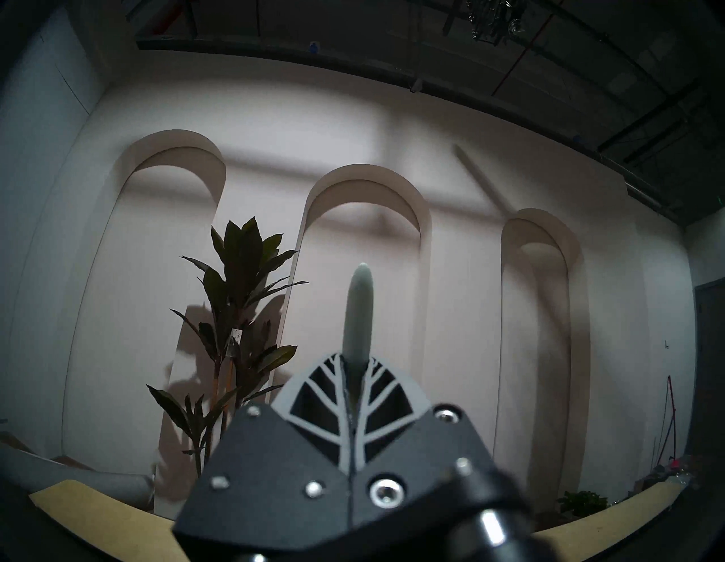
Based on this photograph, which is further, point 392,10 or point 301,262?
point 392,10

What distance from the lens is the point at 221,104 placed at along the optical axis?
1.713 m

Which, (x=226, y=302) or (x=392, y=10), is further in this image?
(x=392, y=10)

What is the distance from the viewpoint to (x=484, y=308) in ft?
5.395

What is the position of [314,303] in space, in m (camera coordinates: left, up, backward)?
(0.256, -0.154, -1.691)

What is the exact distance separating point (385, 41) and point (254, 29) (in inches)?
66.20

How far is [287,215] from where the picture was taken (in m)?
1.586

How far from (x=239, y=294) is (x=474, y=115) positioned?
220.3cm

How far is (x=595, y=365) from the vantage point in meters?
1.680

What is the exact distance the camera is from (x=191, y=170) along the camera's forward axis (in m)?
1.759

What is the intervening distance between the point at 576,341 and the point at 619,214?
135.7 cm

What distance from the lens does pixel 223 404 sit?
42.18 inches

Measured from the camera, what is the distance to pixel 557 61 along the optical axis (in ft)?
9.460

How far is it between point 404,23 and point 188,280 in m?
3.649

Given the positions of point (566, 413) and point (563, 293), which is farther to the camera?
point (563, 293)

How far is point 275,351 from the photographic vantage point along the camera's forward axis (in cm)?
134.5

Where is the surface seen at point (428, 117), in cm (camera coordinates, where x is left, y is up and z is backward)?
(-54.1, 121.3, -196.9)
